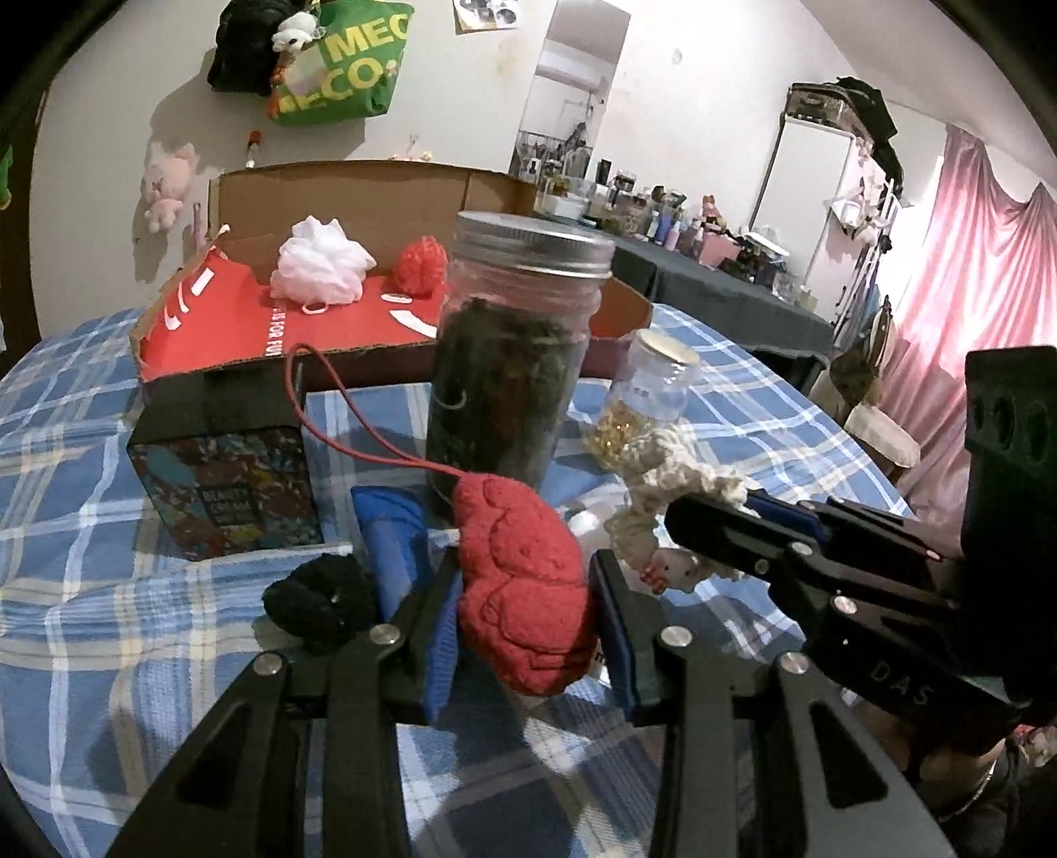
If the black scrunchie were dragged vertically to the bottom of the photo, would the bottom-right quarter contain it? no
Suppose a person claims the black scrunchie is closer to the lens than the red pouf. Is that person wrong or right? right
If I flick the open cardboard box at column 318, row 330 sideways toward whichever left-or-right border of the image is farthest, does it go left or right? right
Poking the red knitted charm so it drifts toward the black scrunchie: left or right side, as the camera sees it? right
